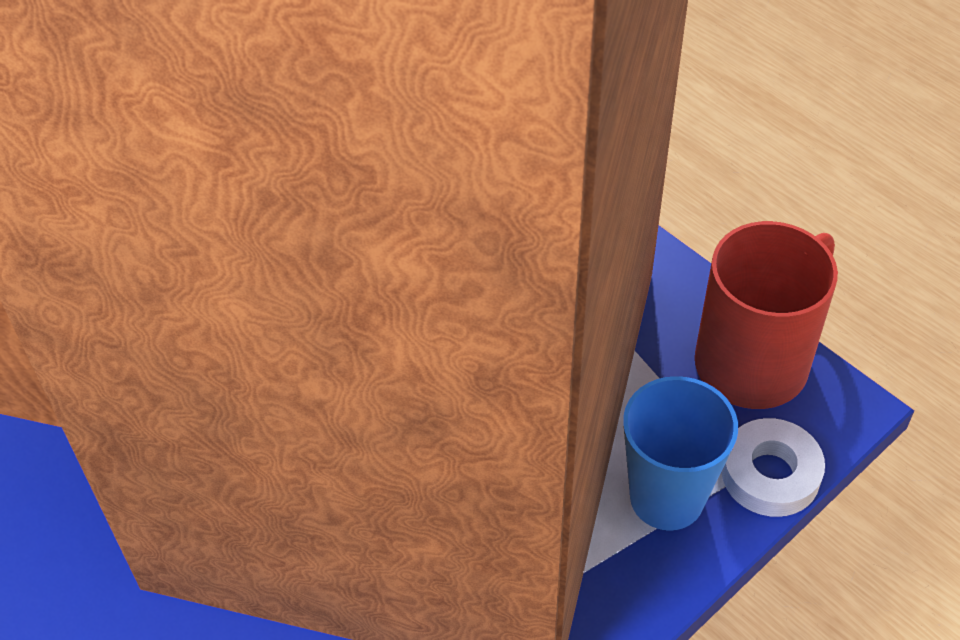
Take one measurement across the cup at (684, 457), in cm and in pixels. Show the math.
Real size ≈ 7.0 cm
Opposite edges: (624, 428), (719, 474)
Size in pixels = √((719 - 624)² + (474 - 428)²) = 106 px
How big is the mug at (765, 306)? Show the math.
Real size ≈ 13.9 cm
Opposite edges: (741, 406), (786, 223)
Size in pixels = √((786 - 741)² + (406 - 223)²) = 188 px
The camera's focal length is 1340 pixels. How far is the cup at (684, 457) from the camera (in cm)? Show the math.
Distance from the camera = focal length · real size / size in pixels = 1340 · 7.0 / 106 = 88.5 cm
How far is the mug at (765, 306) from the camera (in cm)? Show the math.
Distance from the camera = focal length · real size / size in pixels = 1340 · 13.9 / 188 = 99.1 cm
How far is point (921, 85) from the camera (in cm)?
207.2
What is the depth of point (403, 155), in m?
0.50
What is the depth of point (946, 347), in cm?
176.4
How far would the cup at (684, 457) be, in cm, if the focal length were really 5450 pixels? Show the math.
Distance from the camera = focal length · real size / size in pixels = 5450 · 7.0 / 106 = 359.9 cm
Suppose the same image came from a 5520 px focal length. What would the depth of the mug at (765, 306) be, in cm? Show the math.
Distance from the camera = focal length · real size / size in pixels = 5520 · 13.9 / 188 = 408.1 cm
